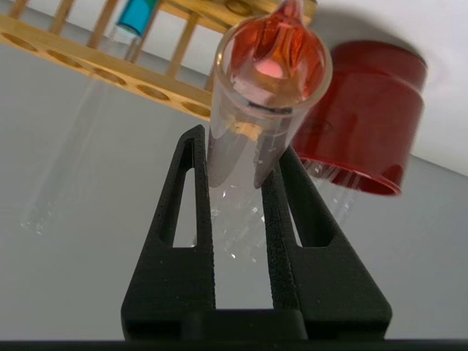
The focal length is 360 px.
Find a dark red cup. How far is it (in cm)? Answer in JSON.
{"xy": [356, 134], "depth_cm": 21.8}
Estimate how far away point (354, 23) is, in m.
0.23
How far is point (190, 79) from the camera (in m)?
0.43
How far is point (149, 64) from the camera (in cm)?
43.1
